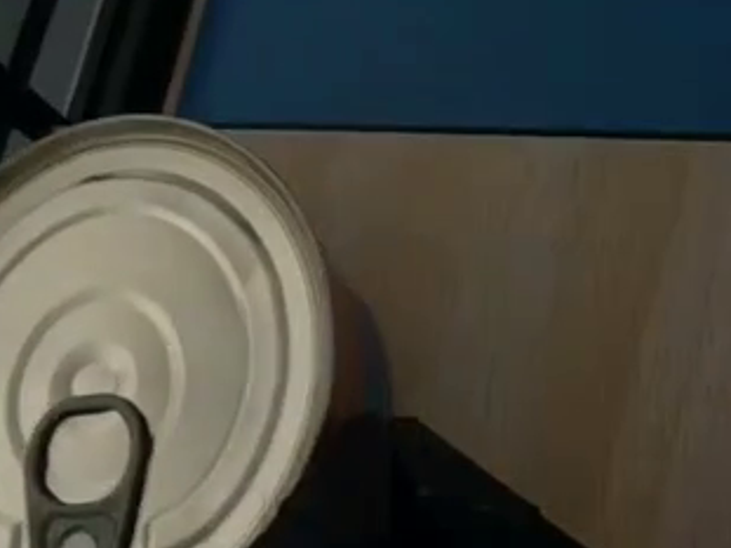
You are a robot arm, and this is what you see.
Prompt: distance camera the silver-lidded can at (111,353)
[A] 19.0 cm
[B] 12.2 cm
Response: B

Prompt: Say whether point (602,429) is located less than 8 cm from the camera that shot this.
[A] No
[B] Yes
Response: A

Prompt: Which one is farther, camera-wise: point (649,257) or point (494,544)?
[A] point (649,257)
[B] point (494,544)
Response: A

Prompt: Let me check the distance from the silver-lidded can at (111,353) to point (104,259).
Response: 1.7 cm.

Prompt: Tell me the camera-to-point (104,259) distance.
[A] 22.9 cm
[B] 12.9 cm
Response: B

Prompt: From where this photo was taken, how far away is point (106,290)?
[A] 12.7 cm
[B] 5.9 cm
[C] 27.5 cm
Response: A

